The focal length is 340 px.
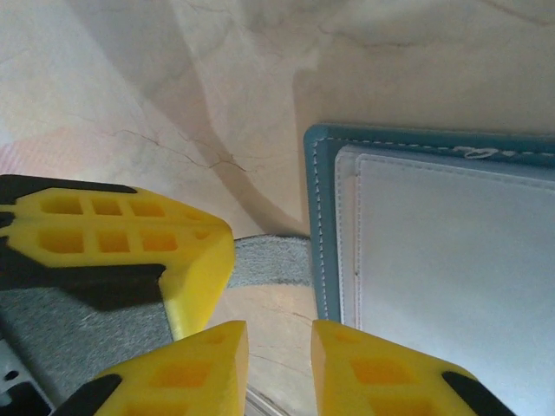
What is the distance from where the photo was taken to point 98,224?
9.5 cm

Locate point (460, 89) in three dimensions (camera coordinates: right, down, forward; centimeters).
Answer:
(3.9, -2.5, 7.1)

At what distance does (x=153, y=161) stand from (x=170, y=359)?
0.110 m

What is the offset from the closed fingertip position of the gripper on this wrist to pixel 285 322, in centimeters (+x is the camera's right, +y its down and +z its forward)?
(0.4, 1.7, 6.2)

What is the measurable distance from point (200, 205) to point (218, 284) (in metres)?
0.050

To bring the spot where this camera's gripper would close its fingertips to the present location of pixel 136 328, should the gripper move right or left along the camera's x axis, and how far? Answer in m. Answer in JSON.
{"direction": "left", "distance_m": 0.037}

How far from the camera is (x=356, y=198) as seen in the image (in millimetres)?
91

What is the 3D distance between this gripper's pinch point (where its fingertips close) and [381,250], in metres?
0.037

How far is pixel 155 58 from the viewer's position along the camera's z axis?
0.125 m

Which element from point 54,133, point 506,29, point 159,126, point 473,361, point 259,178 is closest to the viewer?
point 506,29

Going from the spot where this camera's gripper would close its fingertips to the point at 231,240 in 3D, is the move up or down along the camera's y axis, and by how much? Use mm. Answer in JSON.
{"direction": "up", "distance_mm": 24}

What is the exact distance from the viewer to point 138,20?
0.122 metres

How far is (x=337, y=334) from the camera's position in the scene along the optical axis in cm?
7.9

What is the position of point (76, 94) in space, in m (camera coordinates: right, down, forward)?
(-0.102, -0.060, 0.175)

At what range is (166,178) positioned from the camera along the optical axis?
160 mm

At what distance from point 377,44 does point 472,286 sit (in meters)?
0.060

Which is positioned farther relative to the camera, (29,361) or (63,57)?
(63,57)

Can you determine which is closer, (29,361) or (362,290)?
(29,361)

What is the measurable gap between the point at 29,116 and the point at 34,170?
0.068 metres

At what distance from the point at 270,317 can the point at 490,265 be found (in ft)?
0.351

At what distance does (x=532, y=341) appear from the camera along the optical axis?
76mm

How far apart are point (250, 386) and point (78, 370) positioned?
15.4 centimetres

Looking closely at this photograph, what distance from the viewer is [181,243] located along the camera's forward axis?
0.101 metres

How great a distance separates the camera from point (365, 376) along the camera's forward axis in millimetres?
69

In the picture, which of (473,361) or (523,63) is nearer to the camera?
(523,63)

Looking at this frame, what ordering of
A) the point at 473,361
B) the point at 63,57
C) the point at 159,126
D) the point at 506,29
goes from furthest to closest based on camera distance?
the point at 63,57 → the point at 159,126 → the point at 473,361 → the point at 506,29

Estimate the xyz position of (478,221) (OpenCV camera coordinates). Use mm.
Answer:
(44, 3, 73)
